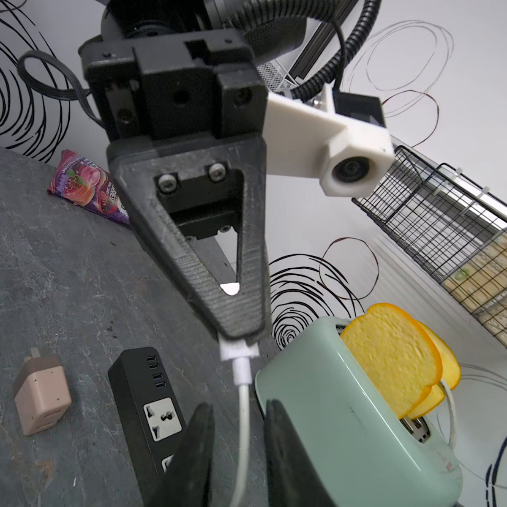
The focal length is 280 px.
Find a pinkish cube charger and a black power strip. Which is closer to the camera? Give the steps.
Pinkish cube charger: pixel (41, 396), depth ≈ 22.6 cm
Black power strip: pixel (145, 396), depth ≈ 29.2 cm
Depths: 22.6 < 29.2
Answer: pinkish cube charger
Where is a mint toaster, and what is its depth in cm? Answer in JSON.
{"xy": [346, 416], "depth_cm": 32.9}
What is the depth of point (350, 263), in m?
0.569
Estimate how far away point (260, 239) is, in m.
0.114
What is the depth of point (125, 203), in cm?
11.0
